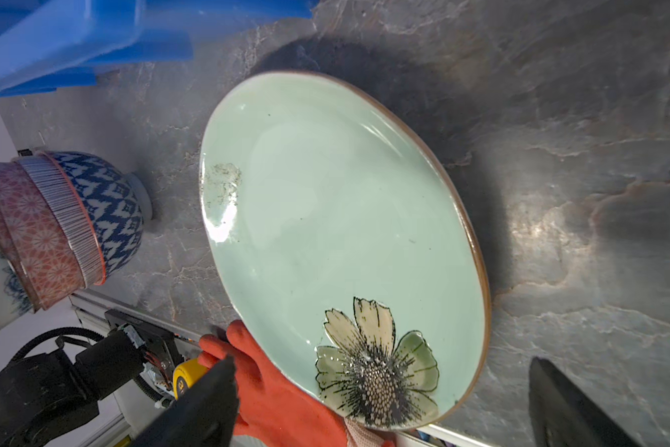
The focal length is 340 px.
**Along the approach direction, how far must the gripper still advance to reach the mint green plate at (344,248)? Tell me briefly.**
Around 3.7 inches to go.

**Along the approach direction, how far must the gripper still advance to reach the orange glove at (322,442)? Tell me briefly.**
Around 3.8 inches to go.

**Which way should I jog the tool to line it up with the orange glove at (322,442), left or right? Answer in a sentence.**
I'm going with left.

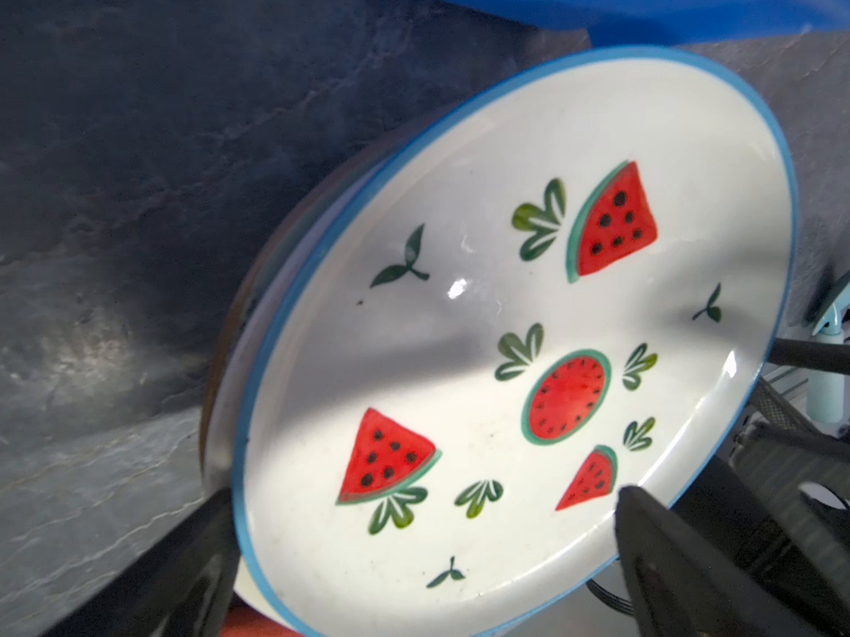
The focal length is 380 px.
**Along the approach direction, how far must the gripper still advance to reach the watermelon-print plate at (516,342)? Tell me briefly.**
Around 1.7 inches to go.

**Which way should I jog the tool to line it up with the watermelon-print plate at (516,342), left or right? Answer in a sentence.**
I'm going with right.

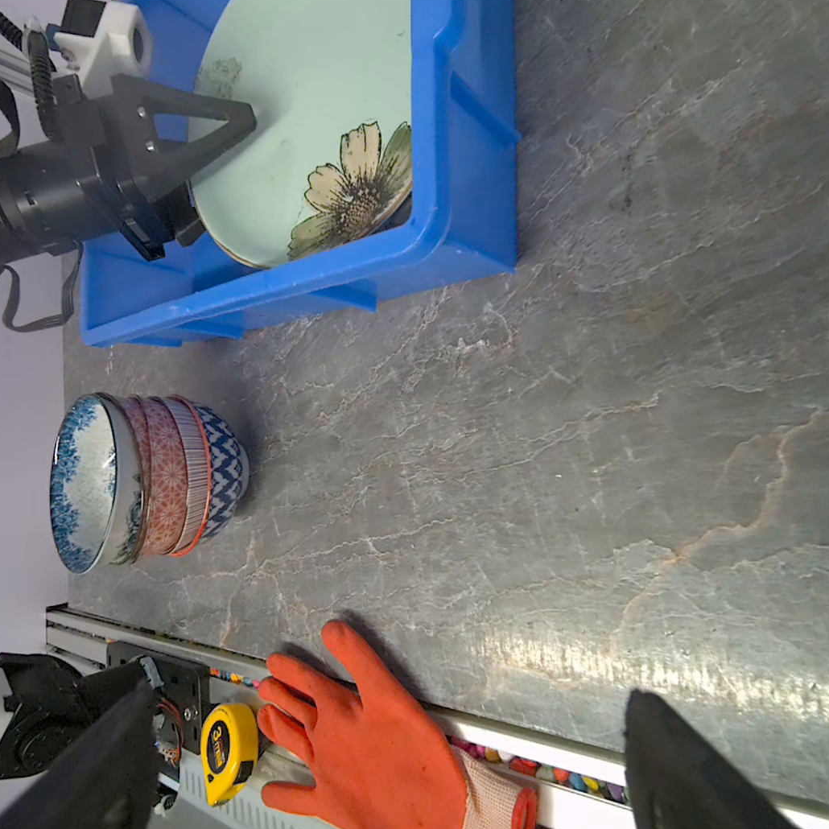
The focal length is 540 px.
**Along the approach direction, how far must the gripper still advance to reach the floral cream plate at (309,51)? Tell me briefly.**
Around 13.5 inches to go.

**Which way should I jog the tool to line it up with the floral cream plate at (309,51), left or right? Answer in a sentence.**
I'm going with left.

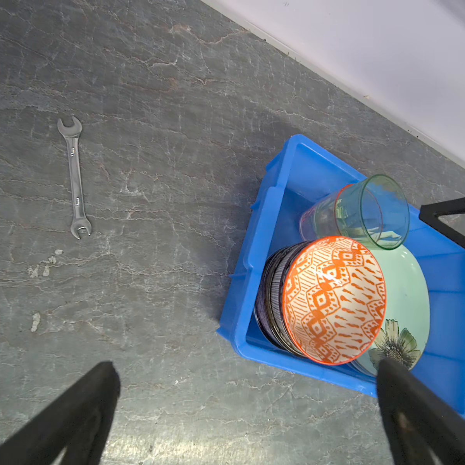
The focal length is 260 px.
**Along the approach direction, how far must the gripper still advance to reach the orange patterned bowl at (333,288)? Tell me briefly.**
Around 7.2 inches to go.

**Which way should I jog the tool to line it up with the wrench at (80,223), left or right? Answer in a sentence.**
I'm going with left.

